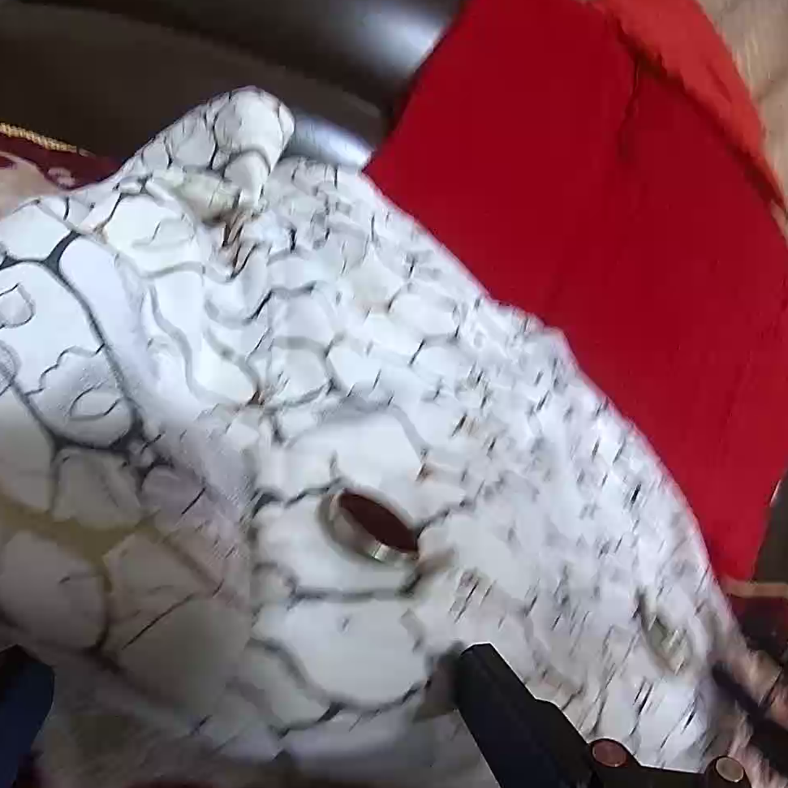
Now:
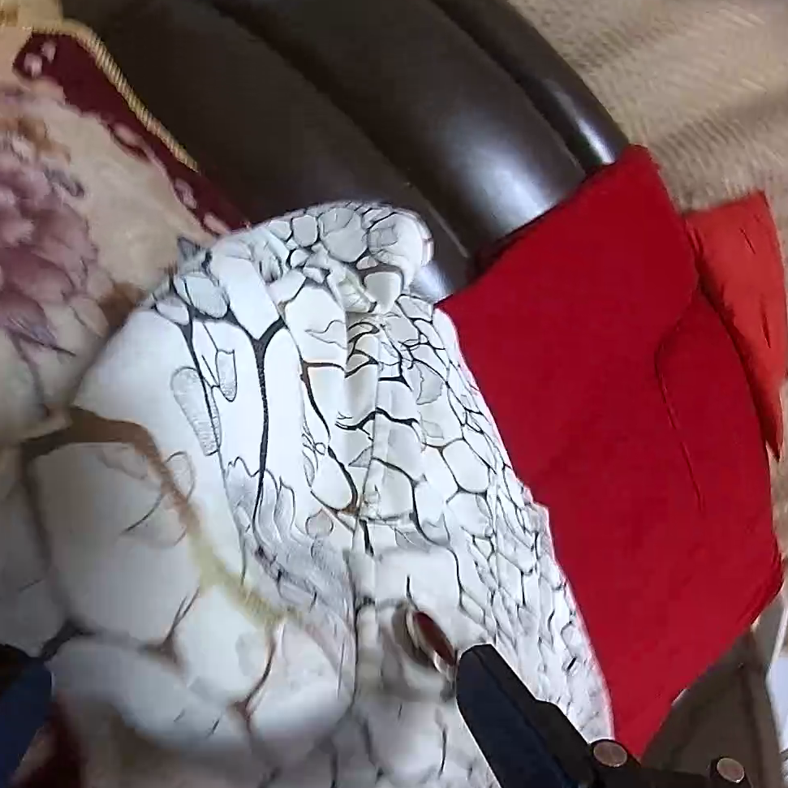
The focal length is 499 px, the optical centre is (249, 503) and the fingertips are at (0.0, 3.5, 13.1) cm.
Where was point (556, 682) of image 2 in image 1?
[613, 523]
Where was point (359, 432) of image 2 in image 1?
[257, 321]
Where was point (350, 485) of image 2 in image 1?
[252, 377]
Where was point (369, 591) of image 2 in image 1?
[271, 486]
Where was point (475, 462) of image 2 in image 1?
[433, 307]
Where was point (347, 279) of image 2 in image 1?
[188, 180]
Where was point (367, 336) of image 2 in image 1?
[247, 226]
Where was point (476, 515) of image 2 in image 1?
[454, 361]
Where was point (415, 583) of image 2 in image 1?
[347, 461]
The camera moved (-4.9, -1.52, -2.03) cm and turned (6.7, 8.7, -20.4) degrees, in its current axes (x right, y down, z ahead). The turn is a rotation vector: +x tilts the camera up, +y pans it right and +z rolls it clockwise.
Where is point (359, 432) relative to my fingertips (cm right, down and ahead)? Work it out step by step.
In image 1: (257, 321)
Lens distortion: small
Without the rotation = (257, 321) rotated by (-6.7, -8.7, 20.4) degrees = (234, 384)
Shift in x = 234 − 359 = -125 px
Pixels from centre = 234 − 249 = -15 px
Depth = (focal length × move right − pixels from centre × move ahead) / shift = (499 × (-4.9) − (-15) × (-2.03)) / (-125) = (-2445.1 − 30.45) / (-125) = -2475.55 / (-125) = 19.8 cm
Right of the camera ≈ 4.5 cm
Down from the camera ≈ -2.9 cm
From the fingertips = (right, down, depth) − fingertips = (4.5, -2.9, 19.8) − (0.0, 3.5, 13.1) = (4.5, -6.4, 6.7) cm
Between the fingers? no
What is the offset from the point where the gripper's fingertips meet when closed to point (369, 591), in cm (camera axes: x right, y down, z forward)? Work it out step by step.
In image 1: (271, 486)
Lens distortion: small
Without the rotation = (271, 486) rotated by (-6.7, -8.7, 20.4) degrees = (191, 539)
Shift in x = 191 − 369 = -178 px
Pixels from centre = 191 − 249 = -58 px
Depth = (focal length × move right − pixels from centre × move ahead) / shift = (499 × (-4.9) − (-58) × (-2.03)) / (-178) = (-2445.1 − 117.74) / (-178) = -2562.84 / (-178) = 14.4 cm
Right of the camera = (x − centre x) × depth / focal length = (369 − 249) × 14.4 / 499 = 3.5 cm
Down from the camera = (y − centre y) × depth / focal length = (591 − 503) × 14.4 / 499 = 2.5 cm
From the fingertips = (right, down, depth) − fingertips = (3.5, 2.5, 14.4) − (0.0, 3.5, 13.1) = (3.5, -1.0, 1.3) cm
Between the fingers? maybe
